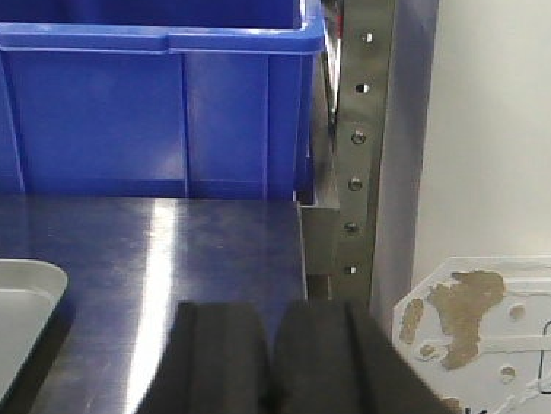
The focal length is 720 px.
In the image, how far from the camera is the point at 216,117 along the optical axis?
1.815ft

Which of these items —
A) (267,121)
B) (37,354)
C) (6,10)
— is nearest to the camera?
(37,354)

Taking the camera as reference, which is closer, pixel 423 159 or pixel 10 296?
pixel 10 296

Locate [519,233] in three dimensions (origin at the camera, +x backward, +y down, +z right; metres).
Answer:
(-0.811, 0.029, 0.270)

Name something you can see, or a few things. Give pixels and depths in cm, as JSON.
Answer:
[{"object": "white plate", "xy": [540, 370], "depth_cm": 85.5}]

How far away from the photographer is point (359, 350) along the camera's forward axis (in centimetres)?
9.9

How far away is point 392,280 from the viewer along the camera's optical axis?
2.902 feet

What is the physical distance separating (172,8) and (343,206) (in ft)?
1.297

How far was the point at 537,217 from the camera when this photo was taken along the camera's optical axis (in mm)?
804

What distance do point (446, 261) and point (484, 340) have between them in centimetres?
10.8

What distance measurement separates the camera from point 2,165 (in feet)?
1.892

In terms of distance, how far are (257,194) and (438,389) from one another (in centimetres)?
40.1

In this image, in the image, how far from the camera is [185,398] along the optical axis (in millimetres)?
90

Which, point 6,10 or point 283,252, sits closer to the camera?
point 283,252

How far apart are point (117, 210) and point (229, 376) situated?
0.469 metres

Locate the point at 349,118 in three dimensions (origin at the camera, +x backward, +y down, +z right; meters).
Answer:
(-0.685, -0.084, 0.070)

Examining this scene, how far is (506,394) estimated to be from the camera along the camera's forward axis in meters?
0.862

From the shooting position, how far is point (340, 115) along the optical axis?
68.6 centimetres
